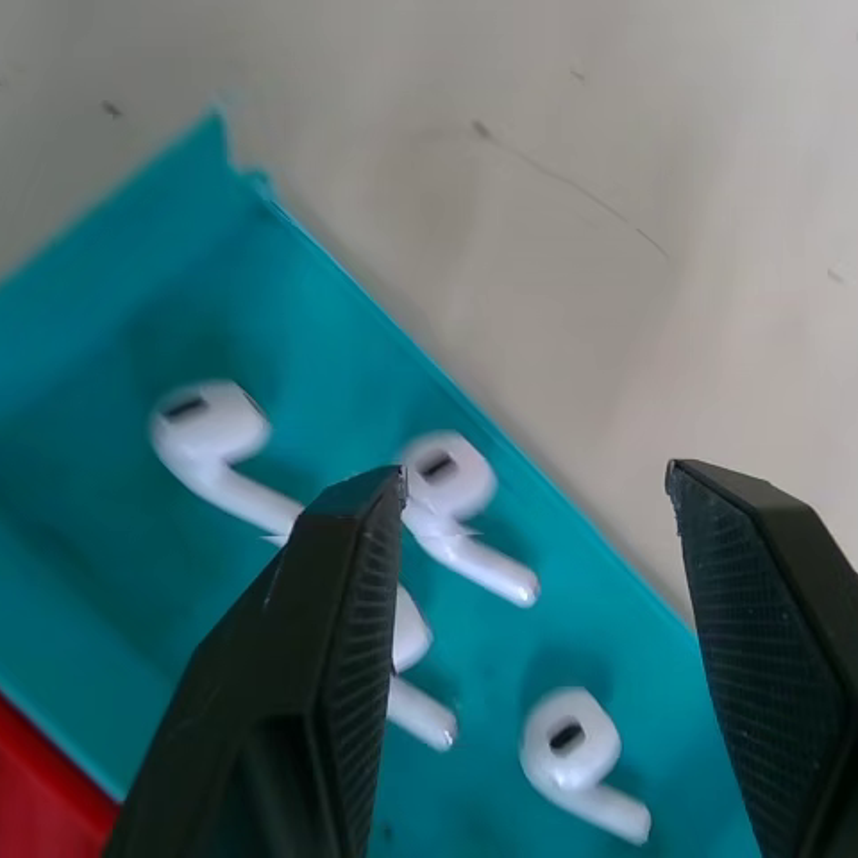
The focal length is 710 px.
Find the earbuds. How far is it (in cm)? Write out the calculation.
Position in the image: (444, 531)
Opposite edges: (425, 437), (486, 588)
Apparent size = √((486 - 425)² + (588 - 437)²) = 163 px
Actual size ≈ 3.1 cm
Distance from the camera = focal length · actual size / apparent size = 710 · 3.1 / 163 = 13.5 cm
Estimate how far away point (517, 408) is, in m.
0.150
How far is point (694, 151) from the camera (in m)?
0.163
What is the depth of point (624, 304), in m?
0.158
